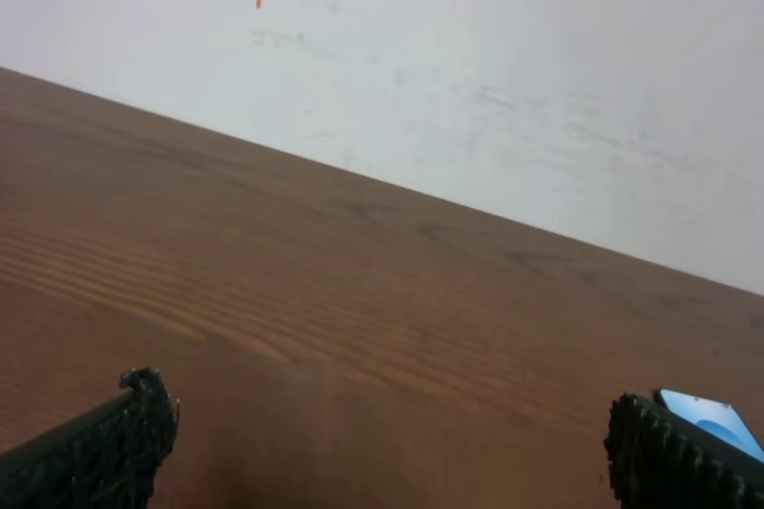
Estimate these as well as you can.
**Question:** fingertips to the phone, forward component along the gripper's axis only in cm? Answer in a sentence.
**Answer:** Only counting the approach direction, the phone is forward of the fingertip plane by 21.3 centimetres.

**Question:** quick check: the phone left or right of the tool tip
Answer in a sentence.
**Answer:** Aligning the TCP with the phone requires a shift to the right.

